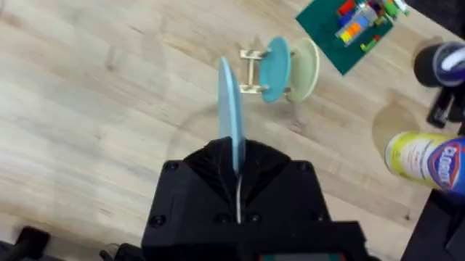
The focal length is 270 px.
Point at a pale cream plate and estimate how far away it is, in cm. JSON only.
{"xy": [305, 69], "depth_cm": 46.6}
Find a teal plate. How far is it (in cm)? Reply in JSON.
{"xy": [276, 67], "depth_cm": 45.9}
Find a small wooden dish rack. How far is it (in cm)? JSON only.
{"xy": [253, 69], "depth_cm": 52.3}
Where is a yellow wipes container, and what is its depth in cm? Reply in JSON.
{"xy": [429, 159], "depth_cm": 48.0}
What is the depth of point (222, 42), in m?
0.519
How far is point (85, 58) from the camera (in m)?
0.481
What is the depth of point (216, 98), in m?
0.522
